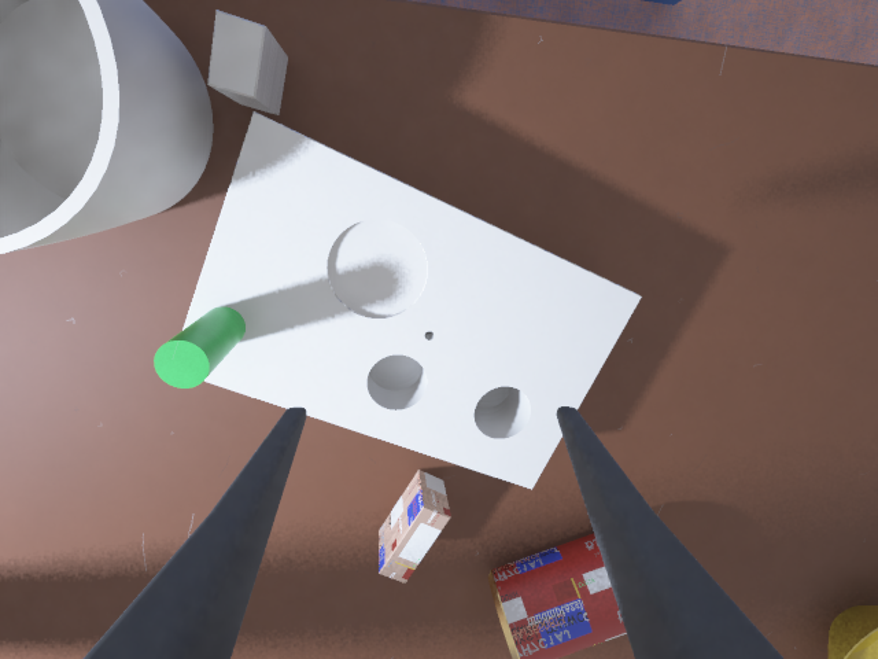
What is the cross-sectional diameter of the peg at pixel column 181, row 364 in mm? 20
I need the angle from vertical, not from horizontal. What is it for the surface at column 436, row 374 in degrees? 90
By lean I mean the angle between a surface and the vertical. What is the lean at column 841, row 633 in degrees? 45
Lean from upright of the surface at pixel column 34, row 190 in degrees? 6
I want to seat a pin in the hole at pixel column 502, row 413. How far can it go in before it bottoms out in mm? 40
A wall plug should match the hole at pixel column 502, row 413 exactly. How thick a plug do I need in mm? 34
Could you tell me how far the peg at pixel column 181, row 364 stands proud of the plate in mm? 52
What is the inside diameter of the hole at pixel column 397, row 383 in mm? 33
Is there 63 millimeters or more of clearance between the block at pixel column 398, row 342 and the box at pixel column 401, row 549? no
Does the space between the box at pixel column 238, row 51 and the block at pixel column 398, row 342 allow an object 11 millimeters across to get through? no
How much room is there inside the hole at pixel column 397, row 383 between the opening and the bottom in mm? 26
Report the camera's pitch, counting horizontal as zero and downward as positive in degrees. 71
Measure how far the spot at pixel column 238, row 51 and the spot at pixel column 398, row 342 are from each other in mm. 150
